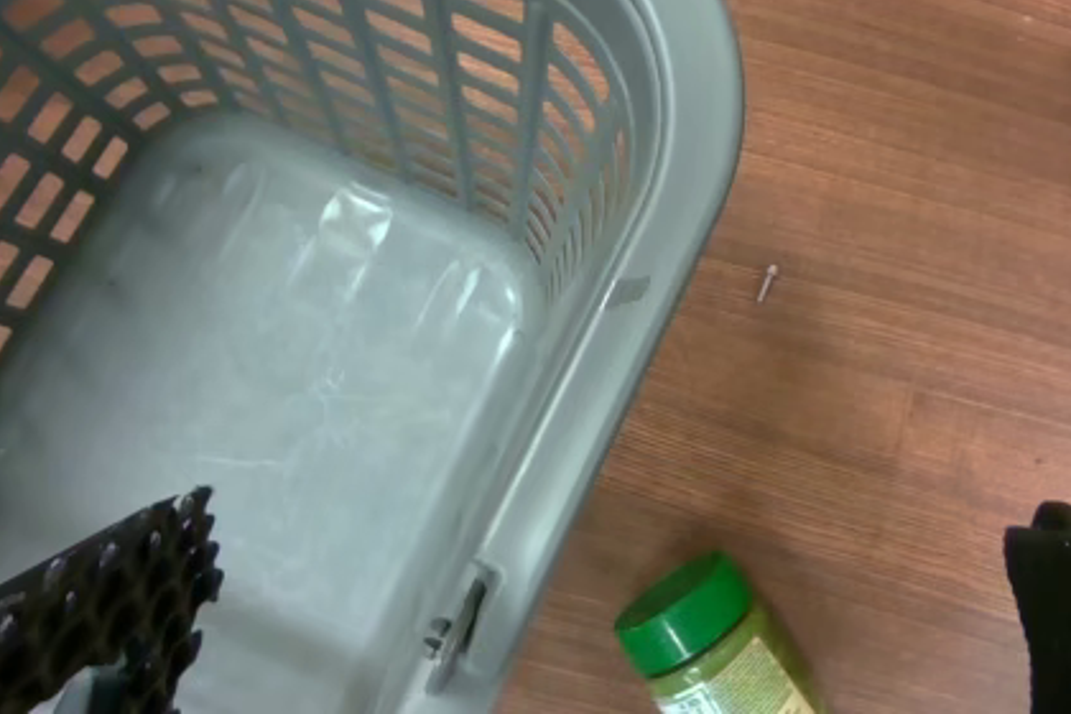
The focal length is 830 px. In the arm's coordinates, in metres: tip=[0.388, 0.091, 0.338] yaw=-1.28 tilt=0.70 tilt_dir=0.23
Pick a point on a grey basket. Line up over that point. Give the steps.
Grey basket: pixel (210, 29)
Spot straight below the gripper: (586, 514)
Error right in the image ~ -0.159 m
Error up in the image ~ 0.188 m
Image right, in the arm's axes = (cos(yaw), sin(yaw)) = (cos(-1.28), sin(-1.28)) = (0.287, -0.958)
Image up, in the arm's axes = (-sin(yaw), cos(yaw)) = (0.958, 0.287)
Move = error right * image right + error up * image up = -0.159 * (0.287, -0.958) + 0.188 * (0.958, 0.287) = (0.134, 0.206) m
New position = tip + move = (0.388, 0.091) + (0.134, 0.206) = (0.522, 0.297) m
Length of the move = sqrt(0.134**2 + 0.206**2) = 0.246 m
Lined up already (within 0.02 m)? 0.246 >= 0.02, so no
